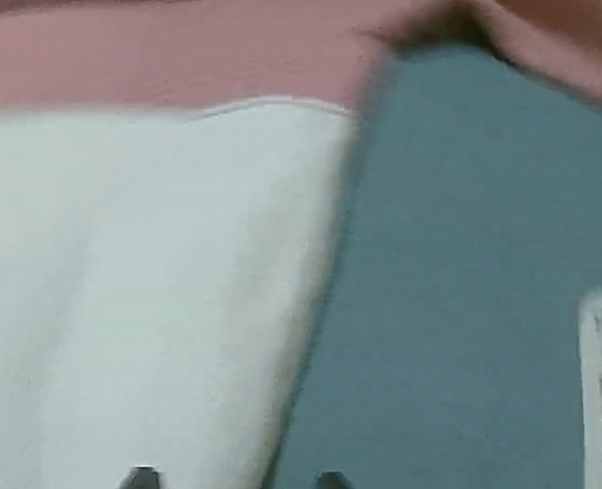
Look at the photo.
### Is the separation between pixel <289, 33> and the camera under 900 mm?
yes

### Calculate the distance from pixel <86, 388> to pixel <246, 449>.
62 mm

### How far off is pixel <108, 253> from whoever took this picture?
269 mm

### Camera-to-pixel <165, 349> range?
237 mm

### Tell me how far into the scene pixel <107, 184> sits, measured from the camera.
297 mm

